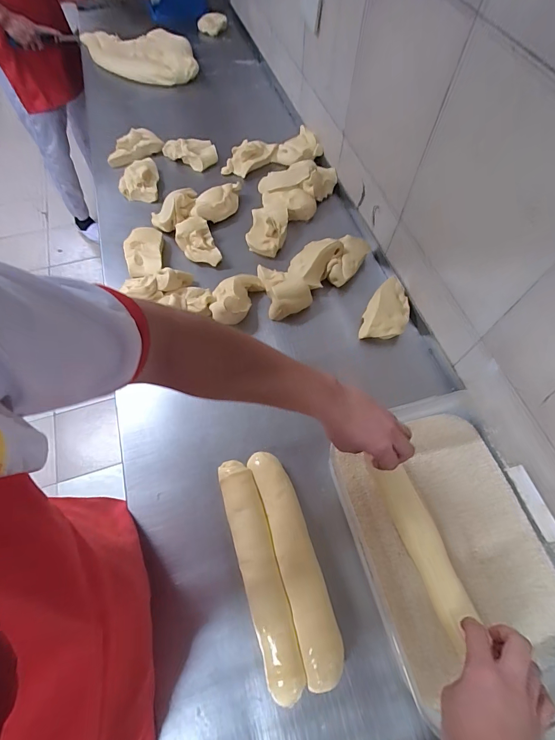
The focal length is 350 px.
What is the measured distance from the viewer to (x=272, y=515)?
1.693 ft

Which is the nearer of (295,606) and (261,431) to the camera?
(295,606)

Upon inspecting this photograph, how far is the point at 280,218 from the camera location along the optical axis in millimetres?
835

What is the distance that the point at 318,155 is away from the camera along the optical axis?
38.11 inches

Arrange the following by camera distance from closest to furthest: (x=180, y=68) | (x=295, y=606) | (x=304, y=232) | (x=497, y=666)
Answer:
(x=497, y=666)
(x=295, y=606)
(x=304, y=232)
(x=180, y=68)

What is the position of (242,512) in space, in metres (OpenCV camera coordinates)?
(-0.052, 0.210, 0.512)

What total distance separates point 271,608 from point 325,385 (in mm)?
310

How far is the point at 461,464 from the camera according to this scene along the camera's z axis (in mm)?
585

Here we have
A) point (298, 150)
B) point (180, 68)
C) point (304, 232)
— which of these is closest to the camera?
point (304, 232)

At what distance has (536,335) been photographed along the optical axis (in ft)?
1.565

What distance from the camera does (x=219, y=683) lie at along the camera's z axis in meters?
0.457

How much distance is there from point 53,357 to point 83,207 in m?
2.204

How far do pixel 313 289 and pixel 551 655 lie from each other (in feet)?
2.267

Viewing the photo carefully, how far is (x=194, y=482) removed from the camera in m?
0.587

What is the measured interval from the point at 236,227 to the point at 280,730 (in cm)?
91.4

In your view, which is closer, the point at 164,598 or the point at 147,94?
the point at 164,598

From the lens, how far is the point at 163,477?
58.5 centimetres

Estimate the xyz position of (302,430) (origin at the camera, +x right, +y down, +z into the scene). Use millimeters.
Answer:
(43, 106, 612)

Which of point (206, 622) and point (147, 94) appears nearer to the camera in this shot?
point (206, 622)

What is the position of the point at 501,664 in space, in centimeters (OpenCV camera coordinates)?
(22.8, 30.0, 35.4)

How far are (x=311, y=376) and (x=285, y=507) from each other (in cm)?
22.4

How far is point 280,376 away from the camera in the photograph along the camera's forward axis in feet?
1.289

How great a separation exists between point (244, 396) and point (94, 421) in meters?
1.364
